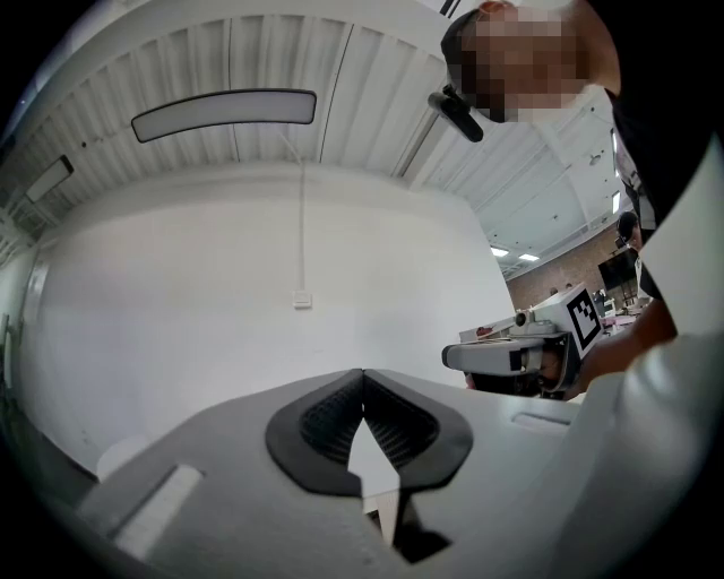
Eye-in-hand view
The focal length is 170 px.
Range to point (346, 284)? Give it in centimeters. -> 102.7 centimeters
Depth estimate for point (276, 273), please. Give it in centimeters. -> 92.3 centimeters
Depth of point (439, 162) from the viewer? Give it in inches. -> 57.8 inches
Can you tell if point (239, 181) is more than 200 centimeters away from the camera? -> no
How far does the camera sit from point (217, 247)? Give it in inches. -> 33.8 inches
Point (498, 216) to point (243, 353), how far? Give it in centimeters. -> 364.4 centimeters
